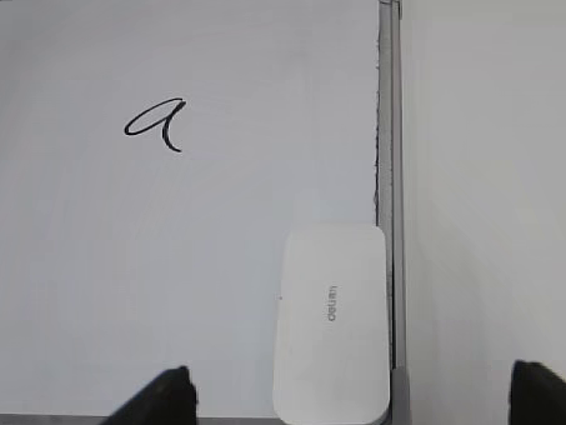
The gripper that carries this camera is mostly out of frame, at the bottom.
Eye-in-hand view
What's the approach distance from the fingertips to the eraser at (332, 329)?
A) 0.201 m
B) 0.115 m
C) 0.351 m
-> A
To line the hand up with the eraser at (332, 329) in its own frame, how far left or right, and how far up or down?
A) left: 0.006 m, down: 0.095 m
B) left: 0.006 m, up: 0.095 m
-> A
